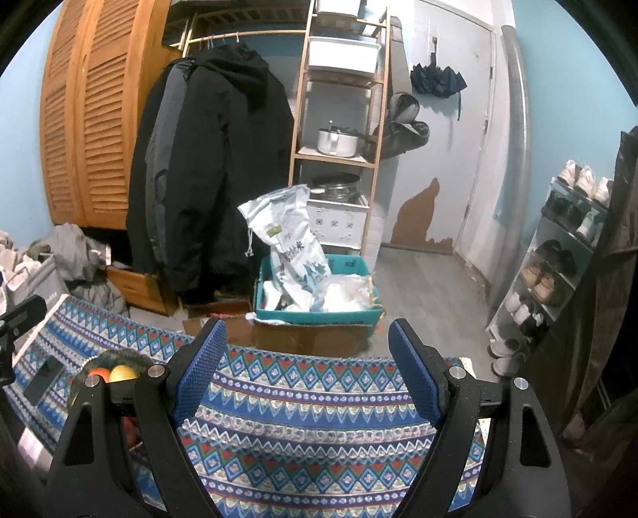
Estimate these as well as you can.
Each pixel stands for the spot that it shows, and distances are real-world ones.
Question: Between the spot at pixel x=333, y=203 and the spot at pixel x=174, y=256, how far is it? Tell me briefly.
Answer: Approximately 20.6 inches.

Question: Which is the far one, the spot at pixel x=144, y=305 or the spot at pixel x=189, y=403? Answer in a sentence.
Answer: The more distant is the spot at pixel x=144, y=305.

Question: What distance is the spot at pixel x=189, y=434 from the camera at? Tell me briefly.
Answer: Roughly 11.3 inches.

Question: Which is nearer to the camera, would you say: the spot at pixel x=459, y=334 or the spot at pixel x=174, y=256? Answer in a sentence.
Answer: The spot at pixel x=174, y=256 is in front.

Question: Figure out whether the spot at pixel x=312, y=449 or the spot at pixel x=333, y=203 is nearer the camera. Answer in a sentence.
Answer: The spot at pixel x=312, y=449 is nearer.

Question: Please compute the straight-line distance between the spot at pixel x=189, y=403 and the spot at pixel x=189, y=434. Answer in a sentence.
Answer: I get 14.0 inches.

